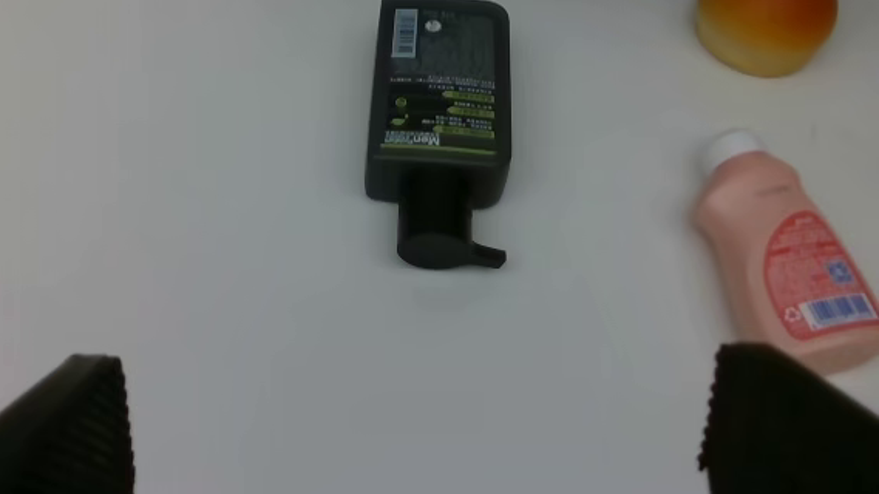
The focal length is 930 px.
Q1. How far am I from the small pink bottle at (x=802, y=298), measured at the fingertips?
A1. It measures 298 mm.

